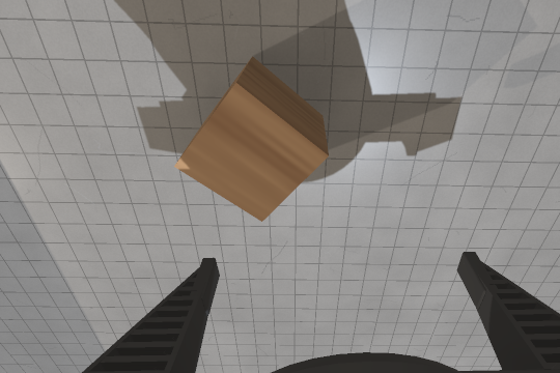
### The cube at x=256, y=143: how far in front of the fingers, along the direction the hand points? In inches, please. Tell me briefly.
Roughly 0.8 inches.

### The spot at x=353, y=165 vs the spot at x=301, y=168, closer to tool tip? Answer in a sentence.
The spot at x=301, y=168 is the nearer one.

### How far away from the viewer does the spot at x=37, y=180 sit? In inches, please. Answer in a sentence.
It's about 6.7 inches away.

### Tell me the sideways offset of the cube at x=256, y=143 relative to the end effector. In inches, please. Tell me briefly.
Something like 1.2 inches to the left.

